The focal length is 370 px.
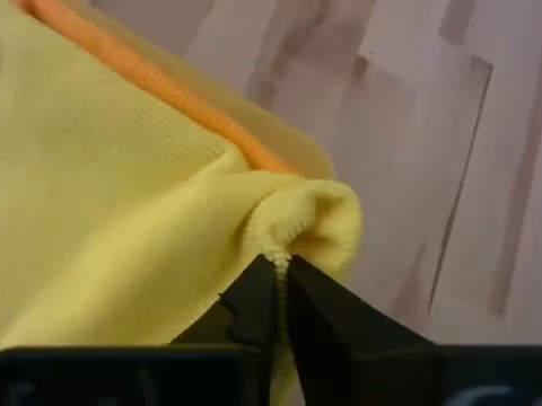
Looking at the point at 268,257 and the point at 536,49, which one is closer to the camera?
the point at 268,257

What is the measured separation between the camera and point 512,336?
206mm

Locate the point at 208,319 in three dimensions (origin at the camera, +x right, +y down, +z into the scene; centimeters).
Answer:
(-1.1, 2.1, 6.5)

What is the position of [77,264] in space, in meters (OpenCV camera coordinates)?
(-0.069, 0.022, 0.125)

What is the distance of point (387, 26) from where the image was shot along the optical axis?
0.234 m

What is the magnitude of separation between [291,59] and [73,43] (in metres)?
0.119

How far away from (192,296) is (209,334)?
6.0 centimetres

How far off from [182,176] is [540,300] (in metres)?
0.214

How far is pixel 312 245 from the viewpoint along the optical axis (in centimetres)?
11.0

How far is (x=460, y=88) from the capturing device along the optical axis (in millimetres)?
237

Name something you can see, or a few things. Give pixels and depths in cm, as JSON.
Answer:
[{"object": "orange towel", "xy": [141, 73], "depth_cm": 13.1}]

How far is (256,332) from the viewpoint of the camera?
0.202 ft

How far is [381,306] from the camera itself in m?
0.190

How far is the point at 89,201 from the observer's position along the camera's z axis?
0.130 metres

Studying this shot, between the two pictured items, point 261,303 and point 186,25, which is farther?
point 186,25

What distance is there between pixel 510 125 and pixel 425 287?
12.3 centimetres

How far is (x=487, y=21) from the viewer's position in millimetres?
256

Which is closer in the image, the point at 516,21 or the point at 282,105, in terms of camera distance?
the point at 282,105
